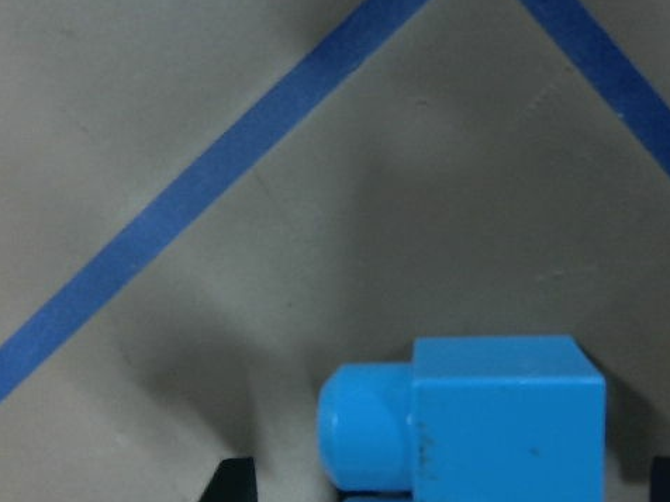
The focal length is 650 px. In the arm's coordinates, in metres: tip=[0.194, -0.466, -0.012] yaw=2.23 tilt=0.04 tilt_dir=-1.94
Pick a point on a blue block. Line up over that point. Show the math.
Blue block: pixel (510, 430)
Going straight down, the gripper lands at: (458, 470)
Error right in the image ≈ 0.009 m
Error up in the image ≈ 0.022 m
Image right, in the arm's axes = (cos(yaw), sin(yaw)) = (cos(2.23), sin(2.23)) = (-0.612, 0.790)
Image up, in the arm's axes = (-sin(yaw), cos(yaw)) = (-0.790, -0.612)
Move = error right * image right + error up * image up = 0.009 * (-0.612, 0.790) + 0.022 * (-0.790, -0.612) = (-0.023, -0.006) m
New position = tip + move = (0.194, -0.466) + (-0.023, -0.006) = (0.171, -0.472) m
Length of the move = sqrt((-0.023)^2 + (-0.006)^2) = 0.024 m
Lined up to begin with (within 0.02 m)? 0.024 >= 0.02, so no
